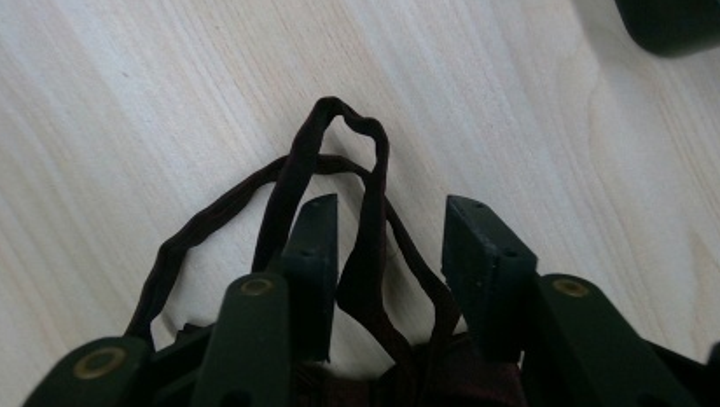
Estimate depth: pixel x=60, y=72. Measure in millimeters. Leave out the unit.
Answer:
123
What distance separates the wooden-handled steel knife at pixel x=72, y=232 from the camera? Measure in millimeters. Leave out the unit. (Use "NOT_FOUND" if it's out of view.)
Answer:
NOT_FOUND
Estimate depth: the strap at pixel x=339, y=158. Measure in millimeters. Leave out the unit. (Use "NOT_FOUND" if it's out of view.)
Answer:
129
